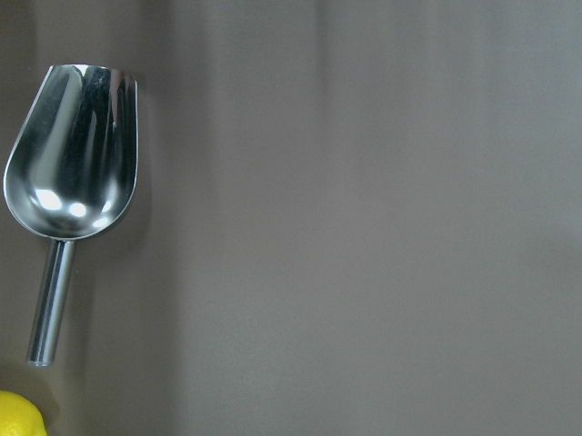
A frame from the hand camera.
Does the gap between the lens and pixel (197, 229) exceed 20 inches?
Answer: No.
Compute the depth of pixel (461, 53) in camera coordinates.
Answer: Depth: 14.8 inches.
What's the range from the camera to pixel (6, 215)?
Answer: Approximately 14.1 inches.
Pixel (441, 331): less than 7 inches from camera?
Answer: No.
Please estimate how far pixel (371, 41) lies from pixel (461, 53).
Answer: ~3.2 inches
